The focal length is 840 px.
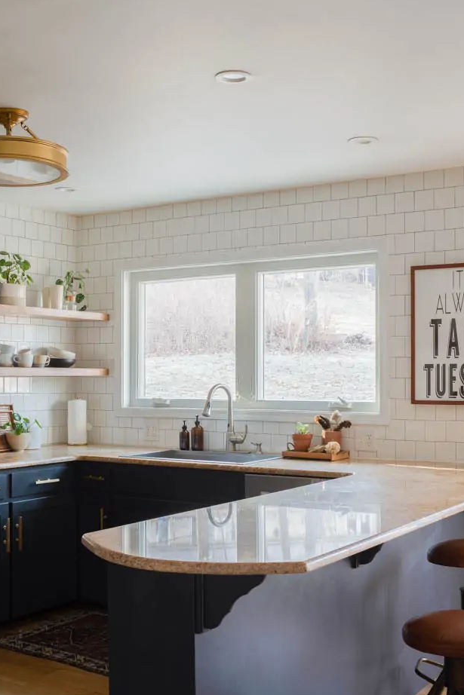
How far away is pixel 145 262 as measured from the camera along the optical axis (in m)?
5.82

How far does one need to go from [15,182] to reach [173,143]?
951mm

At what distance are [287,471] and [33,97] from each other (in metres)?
2.16

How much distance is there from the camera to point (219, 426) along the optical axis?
545 centimetres

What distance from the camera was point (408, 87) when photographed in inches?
136

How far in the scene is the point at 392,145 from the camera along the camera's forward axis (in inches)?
168

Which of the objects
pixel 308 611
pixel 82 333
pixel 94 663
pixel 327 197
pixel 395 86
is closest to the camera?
pixel 308 611

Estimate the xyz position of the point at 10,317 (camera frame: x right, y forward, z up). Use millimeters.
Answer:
(-1466, 5573, 197)

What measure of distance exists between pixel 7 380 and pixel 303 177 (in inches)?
92.3

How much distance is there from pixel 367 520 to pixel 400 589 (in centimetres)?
106

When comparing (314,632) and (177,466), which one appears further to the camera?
(177,466)

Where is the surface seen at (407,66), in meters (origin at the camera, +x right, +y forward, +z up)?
(0.66, 3.23, 1.06)

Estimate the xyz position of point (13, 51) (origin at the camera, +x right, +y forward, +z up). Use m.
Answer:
(-0.78, 3.04, 1.06)

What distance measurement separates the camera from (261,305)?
541cm

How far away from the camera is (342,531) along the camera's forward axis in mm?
2472

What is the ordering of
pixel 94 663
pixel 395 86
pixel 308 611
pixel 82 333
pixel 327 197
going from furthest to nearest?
pixel 82 333, pixel 327 197, pixel 94 663, pixel 395 86, pixel 308 611

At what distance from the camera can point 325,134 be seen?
4.10 m

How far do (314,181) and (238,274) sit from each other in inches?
31.9

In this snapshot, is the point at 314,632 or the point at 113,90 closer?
the point at 314,632

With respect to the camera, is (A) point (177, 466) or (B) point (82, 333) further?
(B) point (82, 333)

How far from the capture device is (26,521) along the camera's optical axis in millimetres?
4777

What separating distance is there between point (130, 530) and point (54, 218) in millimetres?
3902

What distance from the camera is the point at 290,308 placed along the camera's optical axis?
532 cm
